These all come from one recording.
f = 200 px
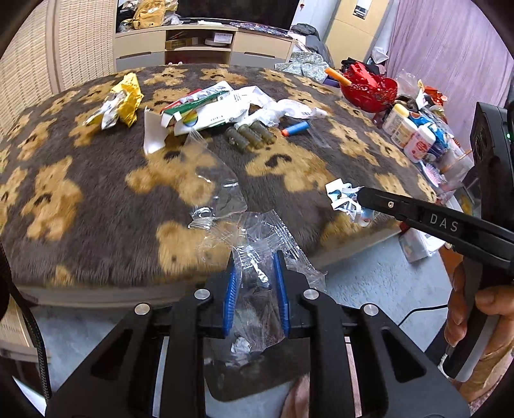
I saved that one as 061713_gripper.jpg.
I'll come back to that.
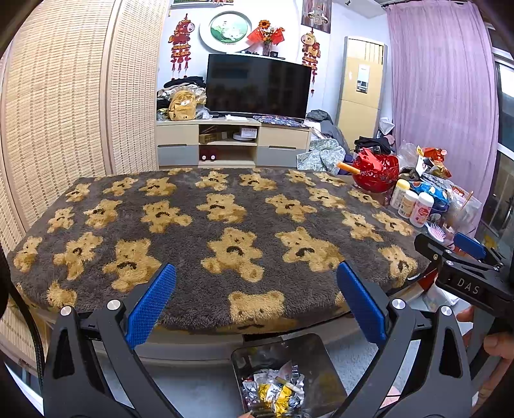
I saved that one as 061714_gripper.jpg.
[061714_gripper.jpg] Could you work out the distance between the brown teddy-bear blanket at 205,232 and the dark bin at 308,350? 13.0 inches.
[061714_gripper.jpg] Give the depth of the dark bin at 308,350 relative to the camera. 12.6 inches.
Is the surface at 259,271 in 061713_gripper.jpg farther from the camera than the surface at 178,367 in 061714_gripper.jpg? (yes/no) No.
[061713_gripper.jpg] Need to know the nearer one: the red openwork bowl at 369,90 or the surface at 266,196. The surface at 266,196.
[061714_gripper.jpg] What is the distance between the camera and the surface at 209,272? 11.5 inches.
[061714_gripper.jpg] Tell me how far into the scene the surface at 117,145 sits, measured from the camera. 27.7 inches.
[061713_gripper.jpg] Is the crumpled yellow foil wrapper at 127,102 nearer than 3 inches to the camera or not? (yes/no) No.
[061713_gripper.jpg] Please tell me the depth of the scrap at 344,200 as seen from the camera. 7.5 inches.
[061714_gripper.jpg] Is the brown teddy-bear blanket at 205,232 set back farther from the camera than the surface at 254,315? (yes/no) Yes.
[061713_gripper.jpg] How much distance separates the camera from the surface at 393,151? 15.1 inches.
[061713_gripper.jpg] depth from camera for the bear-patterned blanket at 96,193 6.3 inches.
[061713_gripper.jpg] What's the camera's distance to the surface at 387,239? 29.9 inches.
